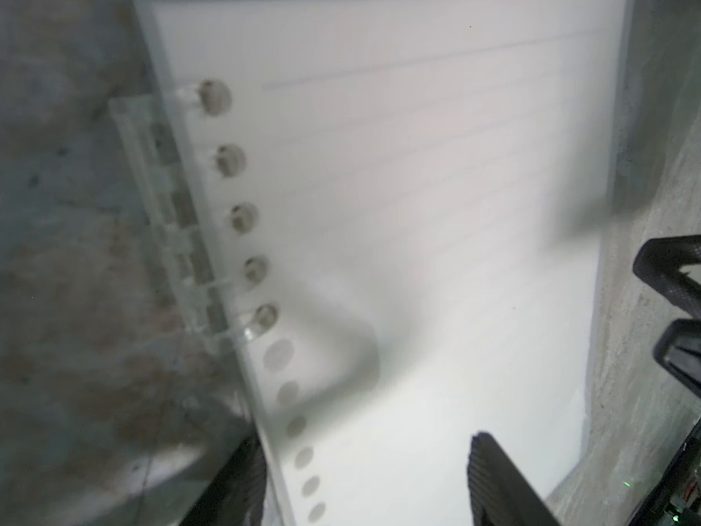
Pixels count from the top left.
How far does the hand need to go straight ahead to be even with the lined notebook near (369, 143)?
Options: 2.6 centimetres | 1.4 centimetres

2.6 centimetres

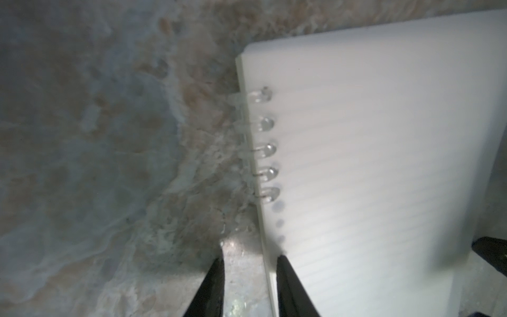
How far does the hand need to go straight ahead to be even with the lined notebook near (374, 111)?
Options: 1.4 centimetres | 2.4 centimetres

2.4 centimetres

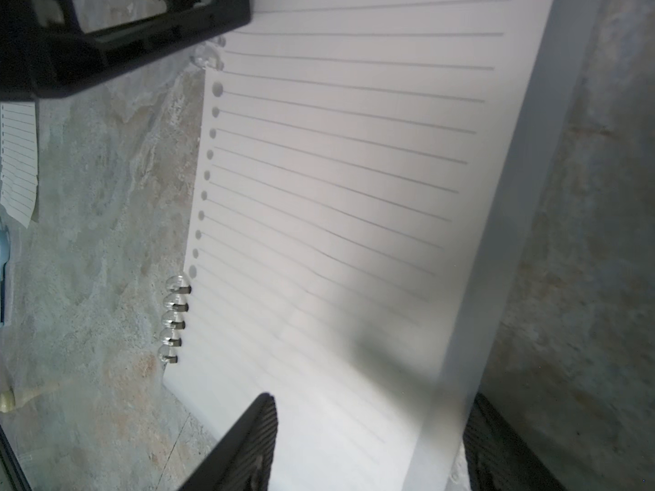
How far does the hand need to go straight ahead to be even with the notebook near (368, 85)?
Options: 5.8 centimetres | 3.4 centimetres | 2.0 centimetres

5.8 centimetres

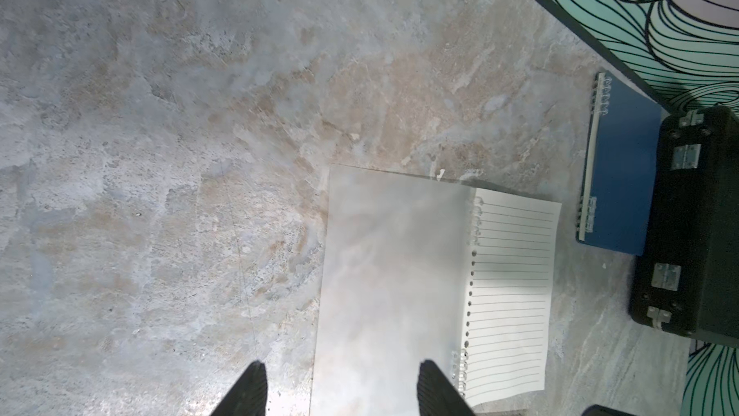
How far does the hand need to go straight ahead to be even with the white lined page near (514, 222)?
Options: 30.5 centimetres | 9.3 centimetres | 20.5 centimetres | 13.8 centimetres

20.5 centimetres

